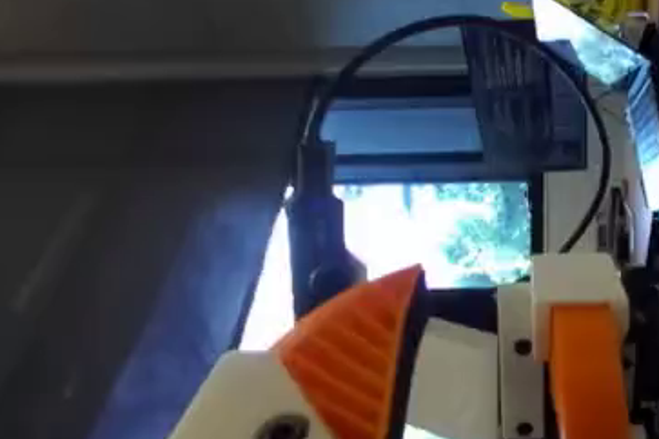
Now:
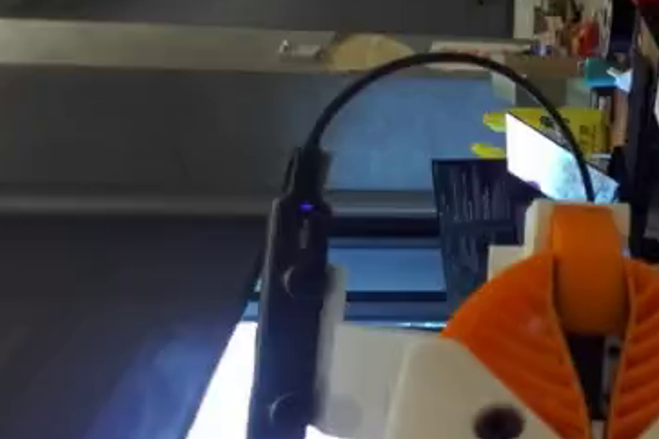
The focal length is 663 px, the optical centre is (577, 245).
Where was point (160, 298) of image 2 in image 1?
[209, 162]
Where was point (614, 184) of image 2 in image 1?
[647, 62]
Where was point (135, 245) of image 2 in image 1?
[177, 110]
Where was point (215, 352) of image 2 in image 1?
[271, 211]
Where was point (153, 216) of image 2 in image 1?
[190, 79]
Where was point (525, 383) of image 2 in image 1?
on the gripper
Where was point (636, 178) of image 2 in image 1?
out of view
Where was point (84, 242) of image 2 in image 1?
[128, 107]
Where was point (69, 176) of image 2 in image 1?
[102, 40]
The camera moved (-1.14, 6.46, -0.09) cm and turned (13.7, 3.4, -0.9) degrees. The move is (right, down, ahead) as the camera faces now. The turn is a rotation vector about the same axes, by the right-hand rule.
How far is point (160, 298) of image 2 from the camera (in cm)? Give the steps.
Match in image 1: (209, 162)
Lens distortion: small
Corrected for the turn = (209, 162) rotated by (-13.7, -3.4, 0.9) degrees = (157, 315)
Shift in y = 315 − 298 = 17 px
Pixels from centre = 315 − 245 = 70 px
Depth = (focal length × move down − pixels from centre × move ahead) / shift = (663 × 6.46 − 70 × (-0.09)) / 17 = (4282.98 − (-6.3)) / 17 = 4289.28 / 17 = 252.3 cm
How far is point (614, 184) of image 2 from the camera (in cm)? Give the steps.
Match in image 1: (647, 62)
Lens distortion: small
Corrected for the turn = (647, 62) rotated by (-13.7, -3.4, 0.9) degrees = (607, 226)
Shift in y = 226 − 184 = 42 px
Pixels from centre = 226 − 245 = -19 px
Depth = (focal length × move down − pixels from centre × move ahead) / shift = (663 × 6.46 − (-19) × (-0.09)) / 42 = (4282.98 − 1.71) / 42 = 4281.27 / 42 = 101.9 cm
